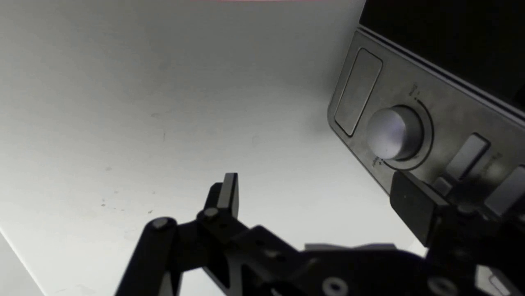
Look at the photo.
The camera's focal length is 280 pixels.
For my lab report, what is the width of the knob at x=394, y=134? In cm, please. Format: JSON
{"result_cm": 3.1}
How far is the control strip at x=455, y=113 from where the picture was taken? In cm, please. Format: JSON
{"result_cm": 13.5}
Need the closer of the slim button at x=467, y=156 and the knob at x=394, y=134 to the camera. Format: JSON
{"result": "slim button"}
